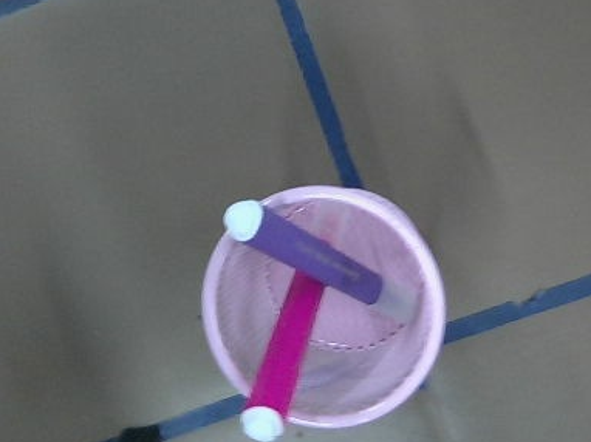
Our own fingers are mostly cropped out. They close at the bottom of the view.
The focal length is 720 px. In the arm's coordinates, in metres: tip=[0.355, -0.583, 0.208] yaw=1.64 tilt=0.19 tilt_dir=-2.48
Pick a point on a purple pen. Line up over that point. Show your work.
Purple pen: pixel (252, 224)
Spot straight below the gripper: (393, 322)
Offset right in the image ≈ -0.044 m
Offset up in the image ≈ 0.048 m
Image right, in the arm's axes = (cos(yaw), sin(yaw)) = (cos(1.64), sin(1.64)) = (-0.069, 0.998)
Image up, in the arm's axes = (-sin(yaw), cos(yaw)) = (-0.998, -0.069)
Move = offset right × image right + offset up × image up = -0.044 × (-0.069, 0.998) + 0.048 × (-0.998, -0.069) = (-0.045, -0.047) m
New position = tip + move = (0.355, -0.583) + (-0.045, -0.047) = (0.310, -0.630) m
Distance to move = √((-0.045)² + (-0.047)²) = 0.065 m
Already lined up (within 0.02 m)? 0.065 ≥ 0.02, so no
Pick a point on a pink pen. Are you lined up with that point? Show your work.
Pink pen: pixel (274, 388)
Spot straight below the gripper: (393, 322)
Offset right in the image ≈ -0.041 m
Offset up in the image ≈ -0.010 m
Image right, in the arm's axes = (cos(yaw), sin(yaw)) = (cos(1.64), sin(1.64)) = (-0.069, 0.998)
Image up, in the arm's axes = (-sin(yaw), cos(yaw)) = (-0.998, -0.069)
Move = offset right × image right + offset up × image up = -0.041 × (-0.069, 0.998) + (-0.010) × (-0.998, -0.069) = (0.013, -0.040) m
New position = tip + move = (0.355, -0.583) + (0.013, -0.040) = (0.368, -0.623) m
Distance to move = √(0.013² + (-0.040)²) = 0.042 m
Lined up (within 0.02 m)? 0.042 ≥ 0.02, so no
